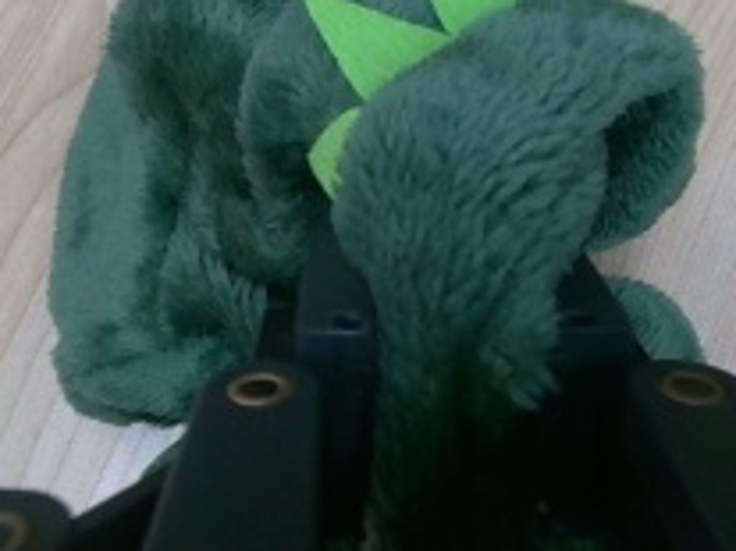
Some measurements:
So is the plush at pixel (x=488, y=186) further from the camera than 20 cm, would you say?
No.
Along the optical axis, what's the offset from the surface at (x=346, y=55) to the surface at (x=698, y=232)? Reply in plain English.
About 7.9 cm further away.
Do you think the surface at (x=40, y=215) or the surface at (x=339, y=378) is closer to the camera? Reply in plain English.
Pretty sure it's the surface at (x=339, y=378).
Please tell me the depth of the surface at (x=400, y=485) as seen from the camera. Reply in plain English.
Roughly 8.4 cm.
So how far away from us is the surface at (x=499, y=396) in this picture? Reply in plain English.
About 8.1 cm.
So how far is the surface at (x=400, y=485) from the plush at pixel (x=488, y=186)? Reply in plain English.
Somewhere around 3.3 cm.
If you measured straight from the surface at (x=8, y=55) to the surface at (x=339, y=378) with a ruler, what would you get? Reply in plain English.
I get 15.5 cm.
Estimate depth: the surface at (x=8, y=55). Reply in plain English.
Maybe 19.0 cm.
